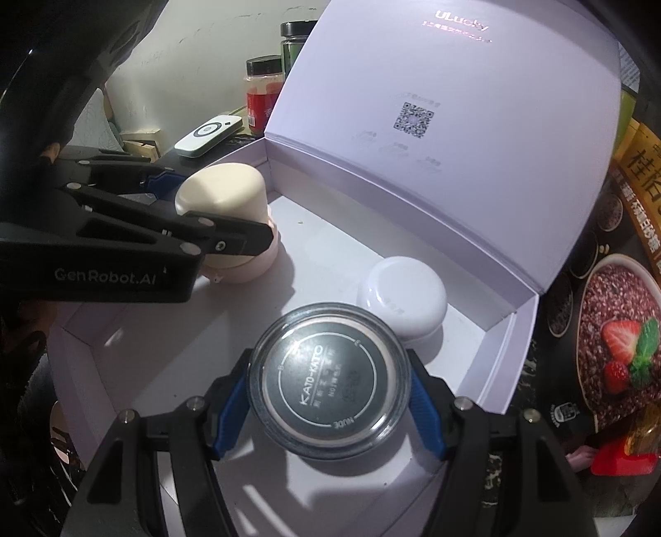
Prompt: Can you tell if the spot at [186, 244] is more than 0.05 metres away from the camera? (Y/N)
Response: Y

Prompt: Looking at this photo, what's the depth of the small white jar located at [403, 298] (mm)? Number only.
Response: 122

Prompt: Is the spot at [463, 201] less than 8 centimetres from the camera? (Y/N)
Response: N

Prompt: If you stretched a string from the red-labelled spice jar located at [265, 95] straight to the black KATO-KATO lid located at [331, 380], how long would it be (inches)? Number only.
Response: 12.2

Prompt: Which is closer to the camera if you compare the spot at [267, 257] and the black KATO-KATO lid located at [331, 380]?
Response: black KATO-KATO lid located at [331, 380]

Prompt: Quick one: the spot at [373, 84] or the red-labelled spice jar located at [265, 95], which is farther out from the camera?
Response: red-labelled spice jar located at [265, 95]

